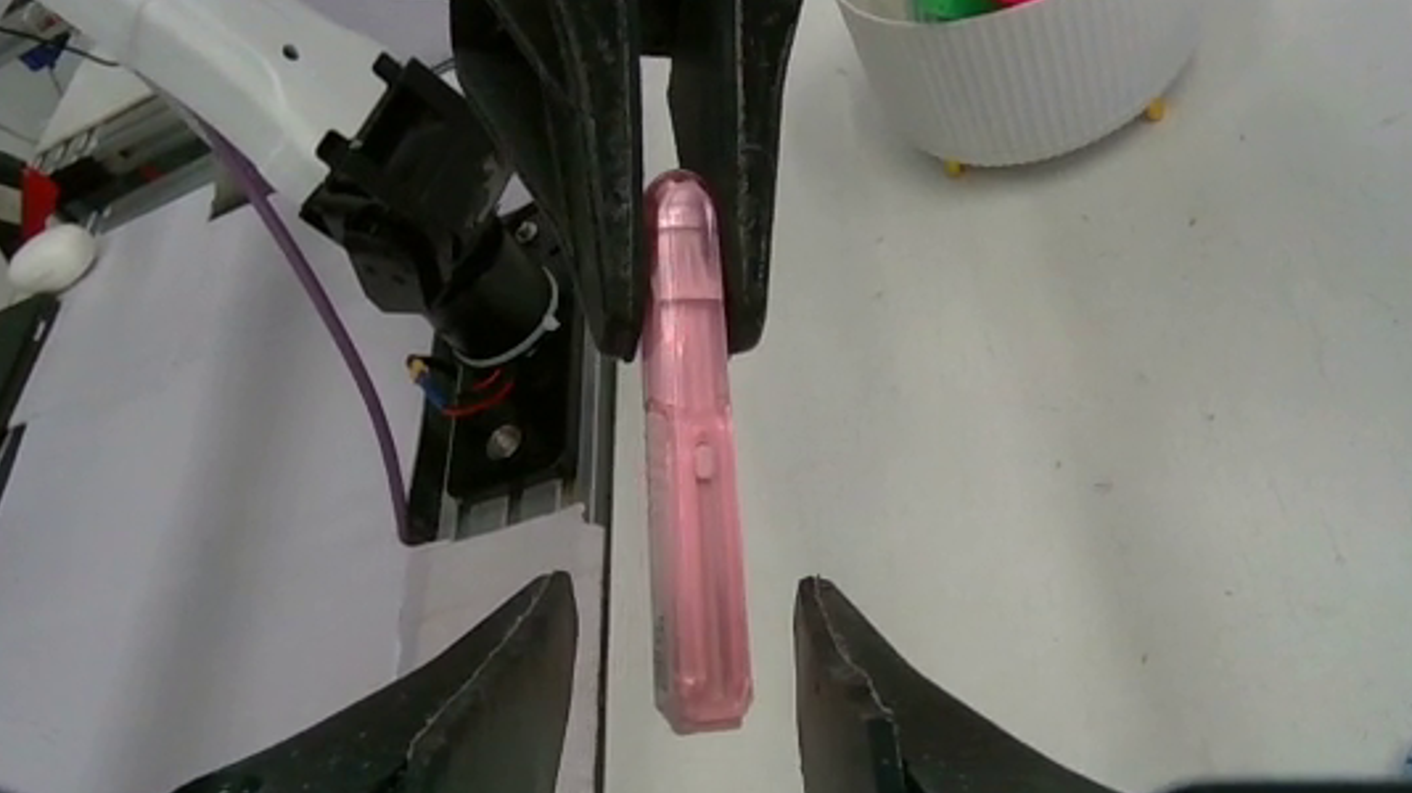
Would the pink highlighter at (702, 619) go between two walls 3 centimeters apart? yes
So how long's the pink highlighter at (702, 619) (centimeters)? 8.3 centimeters, roughly.
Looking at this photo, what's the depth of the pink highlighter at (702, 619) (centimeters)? 14.8 centimeters from the camera.
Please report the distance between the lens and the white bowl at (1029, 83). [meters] Close to 0.406 meters.
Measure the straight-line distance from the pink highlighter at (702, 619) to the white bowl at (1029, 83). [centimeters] Around 33.6 centimeters, point to point.
